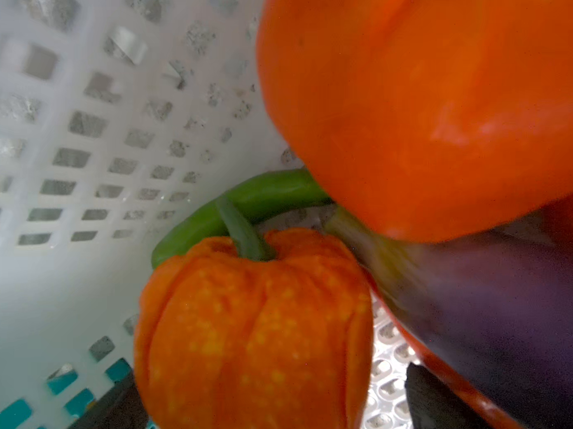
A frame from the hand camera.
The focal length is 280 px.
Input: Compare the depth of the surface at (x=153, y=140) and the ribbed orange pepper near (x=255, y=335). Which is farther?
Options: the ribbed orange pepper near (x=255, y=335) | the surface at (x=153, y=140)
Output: the surface at (x=153, y=140)
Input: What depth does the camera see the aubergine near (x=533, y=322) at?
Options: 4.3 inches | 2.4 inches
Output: 2.4 inches
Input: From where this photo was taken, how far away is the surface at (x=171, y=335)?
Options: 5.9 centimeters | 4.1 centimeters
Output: 5.9 centimeters
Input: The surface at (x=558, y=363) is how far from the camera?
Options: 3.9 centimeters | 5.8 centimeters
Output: 5.8 centimeters
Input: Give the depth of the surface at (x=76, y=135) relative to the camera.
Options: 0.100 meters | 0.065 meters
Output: 0.065 meters
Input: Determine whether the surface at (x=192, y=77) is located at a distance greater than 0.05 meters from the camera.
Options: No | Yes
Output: Yes
